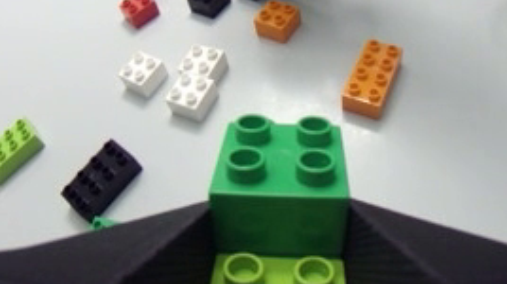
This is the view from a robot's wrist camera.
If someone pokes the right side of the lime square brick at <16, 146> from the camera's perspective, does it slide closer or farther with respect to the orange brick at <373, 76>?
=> Farther
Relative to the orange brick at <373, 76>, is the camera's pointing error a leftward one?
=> Yes
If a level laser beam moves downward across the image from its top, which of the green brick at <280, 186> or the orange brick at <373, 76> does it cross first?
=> The orange brick
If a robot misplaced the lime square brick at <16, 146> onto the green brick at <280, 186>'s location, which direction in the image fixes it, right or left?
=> Left
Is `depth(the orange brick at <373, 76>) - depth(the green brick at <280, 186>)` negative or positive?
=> Positive
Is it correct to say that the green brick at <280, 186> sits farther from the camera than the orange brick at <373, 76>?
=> No
